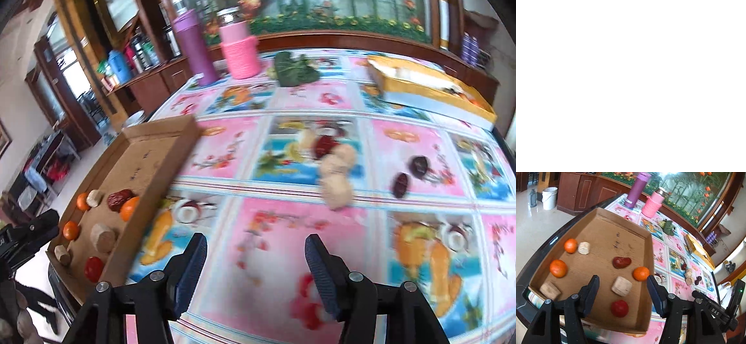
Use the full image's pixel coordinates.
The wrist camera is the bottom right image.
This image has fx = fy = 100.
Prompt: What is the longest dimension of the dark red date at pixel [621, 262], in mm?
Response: approximately 45 mm

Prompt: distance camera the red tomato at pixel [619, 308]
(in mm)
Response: approximately 142 mm

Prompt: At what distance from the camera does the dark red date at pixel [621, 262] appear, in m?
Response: approximately 0.209 m

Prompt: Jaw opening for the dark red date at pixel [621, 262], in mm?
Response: approximately 27 mm

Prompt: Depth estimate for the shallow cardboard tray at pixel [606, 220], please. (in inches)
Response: approximately 12.7 in

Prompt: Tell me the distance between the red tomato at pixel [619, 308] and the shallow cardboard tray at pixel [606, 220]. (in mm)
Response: approximately 275 mm

